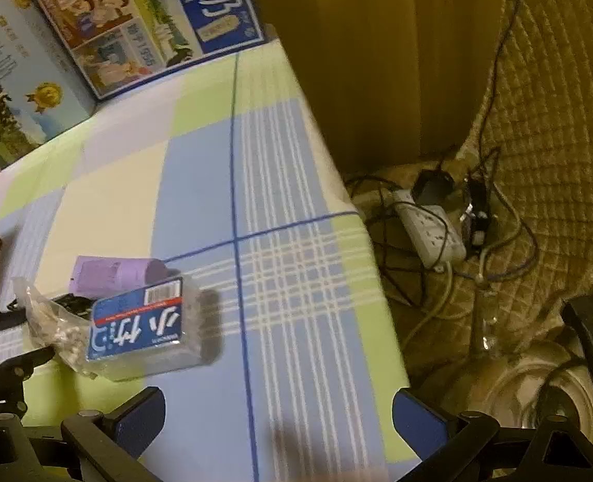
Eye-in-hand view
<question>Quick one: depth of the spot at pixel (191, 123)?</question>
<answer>0.414 meters</answer>
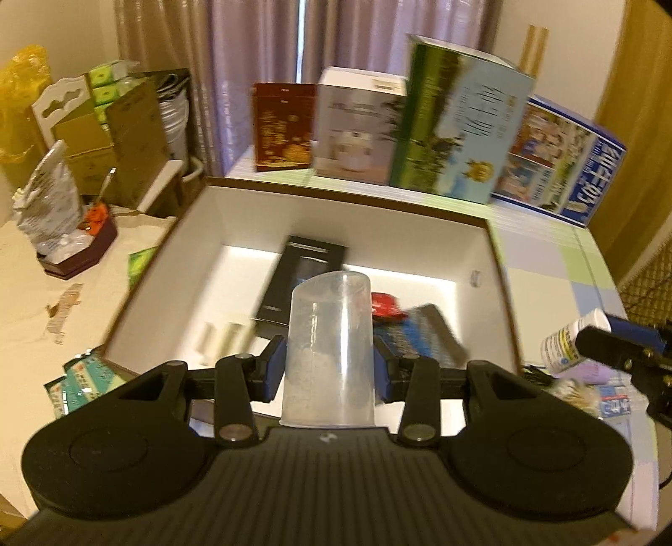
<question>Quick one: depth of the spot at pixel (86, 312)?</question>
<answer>0.619 meters</answer>
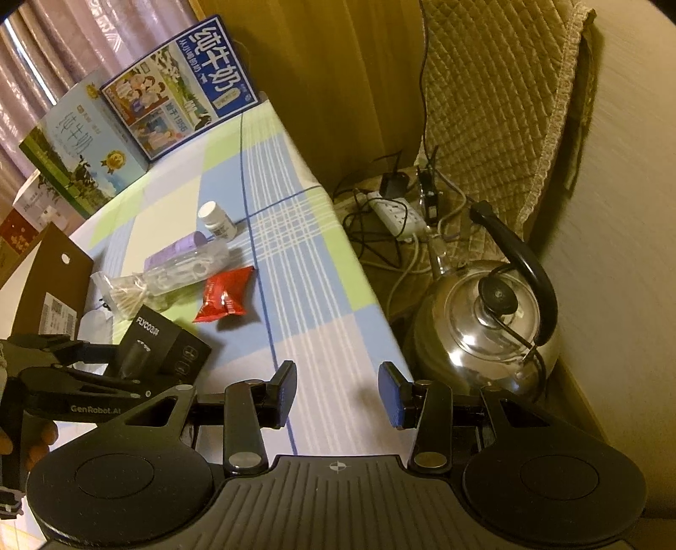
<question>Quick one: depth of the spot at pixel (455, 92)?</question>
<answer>0.564 meters</answer>
